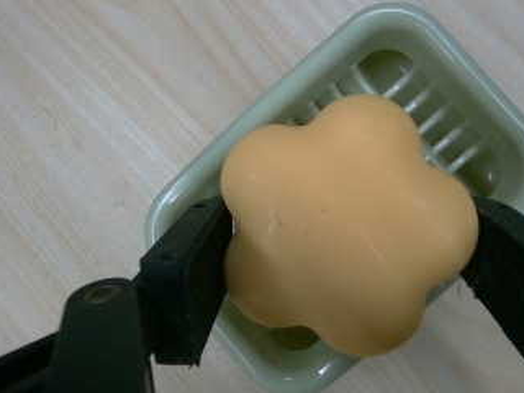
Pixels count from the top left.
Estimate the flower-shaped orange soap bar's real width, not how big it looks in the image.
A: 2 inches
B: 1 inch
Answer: A
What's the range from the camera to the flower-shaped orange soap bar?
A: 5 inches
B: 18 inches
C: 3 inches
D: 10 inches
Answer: C
